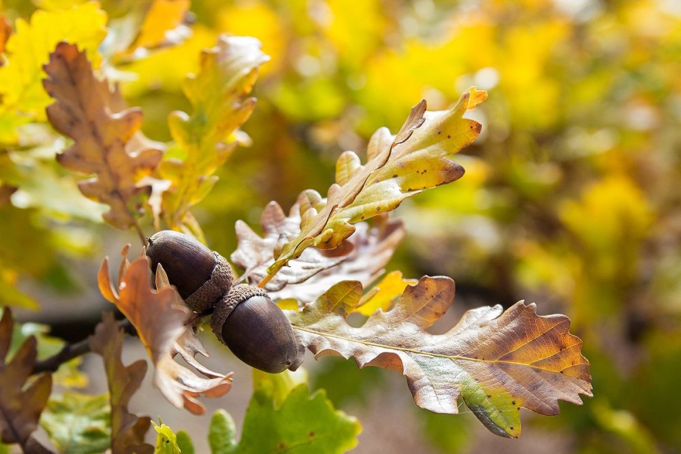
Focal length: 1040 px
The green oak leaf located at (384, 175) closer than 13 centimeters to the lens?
No.
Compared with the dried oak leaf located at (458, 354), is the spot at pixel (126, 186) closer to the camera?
No.
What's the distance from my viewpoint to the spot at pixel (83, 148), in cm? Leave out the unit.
33.2
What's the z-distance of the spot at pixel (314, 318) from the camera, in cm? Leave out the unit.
30.4
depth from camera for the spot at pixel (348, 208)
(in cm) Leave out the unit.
28.5
